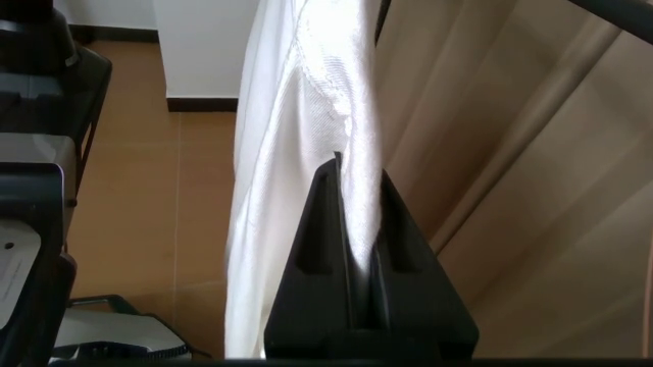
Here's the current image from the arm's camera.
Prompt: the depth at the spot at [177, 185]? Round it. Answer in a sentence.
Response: The camera is 1.35 metres from the spot at [177, 185].

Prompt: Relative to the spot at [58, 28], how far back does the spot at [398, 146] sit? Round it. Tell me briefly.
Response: Something like 0.70 metres.

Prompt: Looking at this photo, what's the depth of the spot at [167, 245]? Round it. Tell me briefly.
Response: About 1.17 metres.

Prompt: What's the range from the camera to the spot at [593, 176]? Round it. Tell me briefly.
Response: About 0.55 metres from the camera.

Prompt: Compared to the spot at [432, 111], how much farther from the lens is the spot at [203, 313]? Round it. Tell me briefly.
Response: About 0.15 metres further away.

